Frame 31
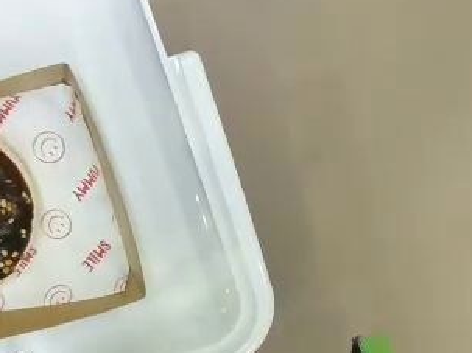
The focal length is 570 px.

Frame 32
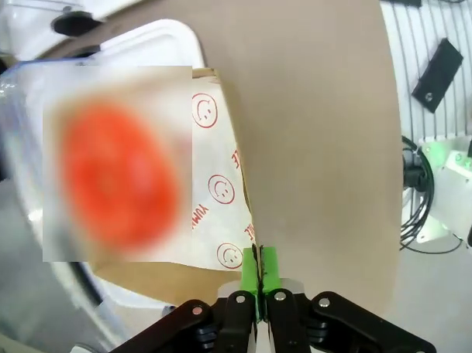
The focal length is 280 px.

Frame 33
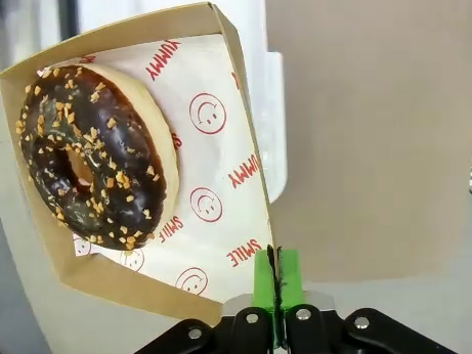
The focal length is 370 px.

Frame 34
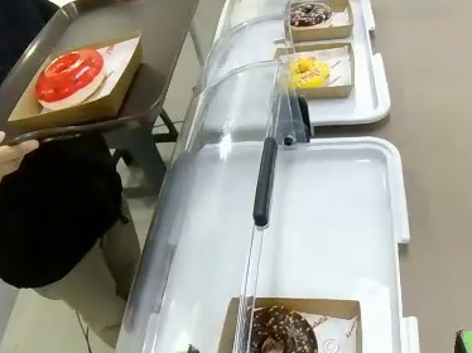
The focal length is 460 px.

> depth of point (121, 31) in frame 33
13.5 cm
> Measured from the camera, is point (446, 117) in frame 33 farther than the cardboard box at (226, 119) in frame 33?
Yes
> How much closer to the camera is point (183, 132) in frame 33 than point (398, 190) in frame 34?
40.5 cm
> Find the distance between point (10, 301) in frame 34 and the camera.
175.6 cm
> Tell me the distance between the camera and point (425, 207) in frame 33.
44.0 cm
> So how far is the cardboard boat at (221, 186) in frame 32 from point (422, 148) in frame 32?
49.8 cm
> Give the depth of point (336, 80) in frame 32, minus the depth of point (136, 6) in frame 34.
-33.9 cm
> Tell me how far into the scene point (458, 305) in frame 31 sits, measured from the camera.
36.6 cm
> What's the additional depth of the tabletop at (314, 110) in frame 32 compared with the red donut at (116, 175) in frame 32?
20.7 cm
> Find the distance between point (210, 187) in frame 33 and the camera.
15.8 cm
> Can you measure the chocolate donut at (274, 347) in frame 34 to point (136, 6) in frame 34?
52.9 cm
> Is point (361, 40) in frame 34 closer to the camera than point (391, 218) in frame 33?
No
